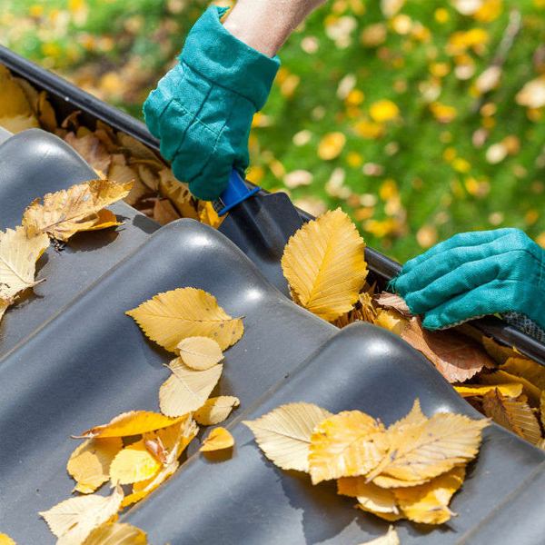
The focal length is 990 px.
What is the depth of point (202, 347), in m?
0.814
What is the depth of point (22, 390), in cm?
80.2
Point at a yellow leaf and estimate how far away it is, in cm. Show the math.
Location: (428, 450)
Edges: (368, 479), (488, 421)
Apparent span = sqrt((488 - 368)^2 + (479 - 421)^2) = 133 px
Actual span ≈ 9.6 cm
Depth = focal length * actual span / apparent span = 990 * 9.6 / 133 = 71.5 cm
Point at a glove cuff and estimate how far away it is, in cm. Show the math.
Location: (229, 59)
Edges: (192, 28), (269, 93)
Apparent span = sqrt((269 - 192)^2 + (93 - 28)^2) = 101 px
Actual span ≈ 9.7 cm
Depth = focal length * actual span / apparent span = 990 * 9.7 / 101 = 95.1 cm
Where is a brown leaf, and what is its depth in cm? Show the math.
Location: (448, 351)
Edges: (404, 330), (493, 366)
Apparent span = sqrt((493 - 404)^2 + (366 - 330)^2) = 96 px
Actual span ≈ 8.5 cm
Depth = focal length * actual span / apparent span = 990 * 8.5 / 96 = 87.7 cm
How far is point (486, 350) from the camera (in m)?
0.877
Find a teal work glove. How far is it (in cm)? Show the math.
Location: (209, 104)
Edges: (193, 192), (225, 8)
Apparent span = sqrt((225 - 193)^2 + (192 - 8)^2) = 187 px
Actual span ≈ 18.1 cm
Depth = focal length * actual span / apparent span = 990 * 18.1 / 187 = 95.8 cm
